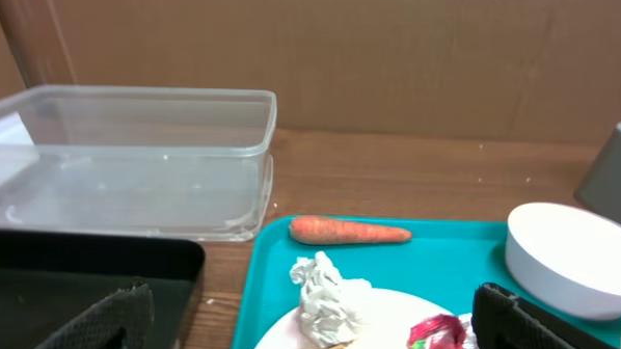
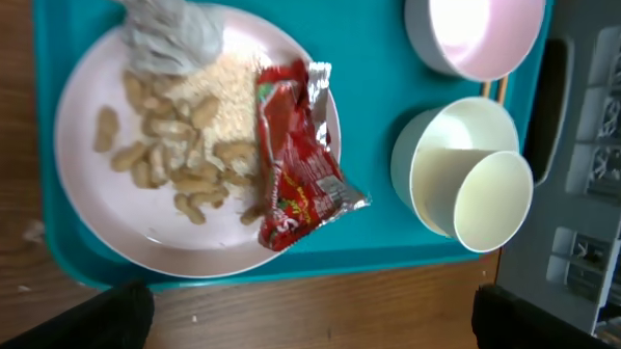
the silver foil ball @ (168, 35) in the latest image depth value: 18.7 centimeters.
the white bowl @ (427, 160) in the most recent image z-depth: 27.2 centimeters.
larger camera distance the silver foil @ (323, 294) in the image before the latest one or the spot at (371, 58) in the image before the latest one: The spot at (371, 58) in the image before the latest one.
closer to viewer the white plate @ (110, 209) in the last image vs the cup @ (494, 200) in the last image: The white plate.
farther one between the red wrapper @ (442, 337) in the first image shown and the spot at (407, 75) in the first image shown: The spot at (407, 75) in the first image shown.
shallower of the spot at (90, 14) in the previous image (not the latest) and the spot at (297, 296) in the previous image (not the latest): The spot at (297, 296) in the previous image (not the latest).
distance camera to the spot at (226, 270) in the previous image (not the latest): 32.0 centimeters.
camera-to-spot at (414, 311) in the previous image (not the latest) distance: 26.8 centimeters.
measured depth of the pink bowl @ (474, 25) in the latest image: 30.3 centimeters.
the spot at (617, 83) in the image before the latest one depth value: 55.7 centimeters.
